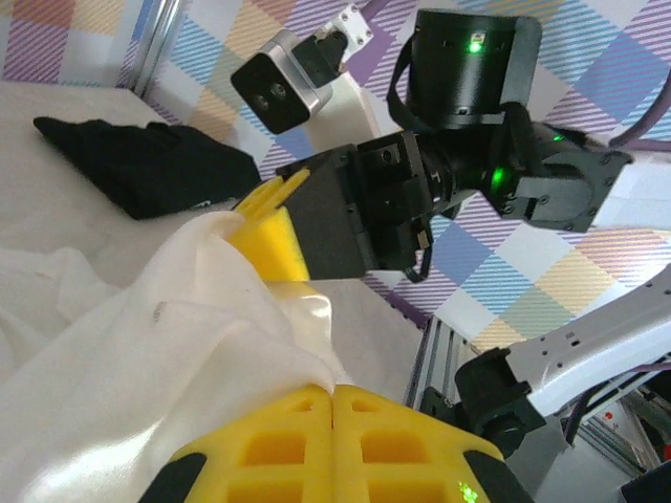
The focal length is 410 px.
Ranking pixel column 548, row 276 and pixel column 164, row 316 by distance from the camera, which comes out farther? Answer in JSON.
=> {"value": "pixel column 548, row 276"}
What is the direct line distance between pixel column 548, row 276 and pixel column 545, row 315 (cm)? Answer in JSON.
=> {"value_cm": 7.5}
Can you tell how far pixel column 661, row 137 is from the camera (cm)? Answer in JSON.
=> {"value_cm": 58.6}
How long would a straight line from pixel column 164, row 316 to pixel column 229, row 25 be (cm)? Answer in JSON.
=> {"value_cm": 76.5}
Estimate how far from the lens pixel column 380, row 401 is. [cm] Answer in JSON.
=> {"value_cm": 8.1}
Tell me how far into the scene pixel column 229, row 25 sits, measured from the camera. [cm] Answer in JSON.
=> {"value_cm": 73.3}
